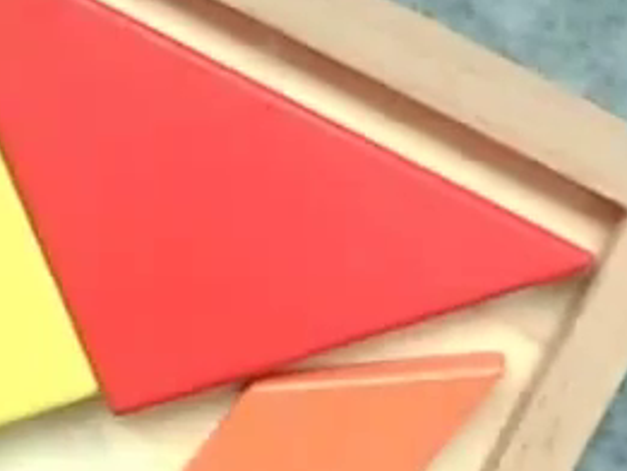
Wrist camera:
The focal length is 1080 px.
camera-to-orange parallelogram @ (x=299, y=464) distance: 144 millimetres
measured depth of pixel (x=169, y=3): 142 millimetres
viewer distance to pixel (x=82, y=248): 142 millimetres
